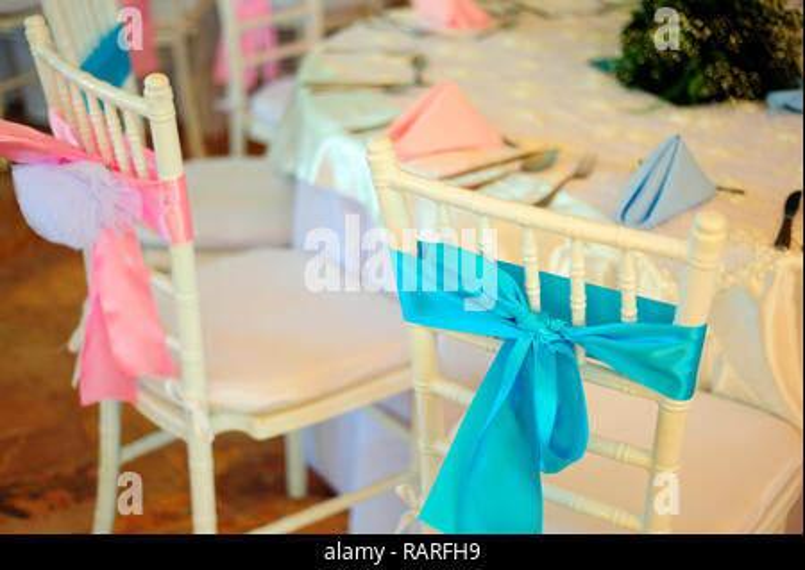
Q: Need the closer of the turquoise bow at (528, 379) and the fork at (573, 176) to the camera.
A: the turquoise bow
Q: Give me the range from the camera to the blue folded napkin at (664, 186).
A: 2.07m
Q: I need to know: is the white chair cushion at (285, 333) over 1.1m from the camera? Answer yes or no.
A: yes
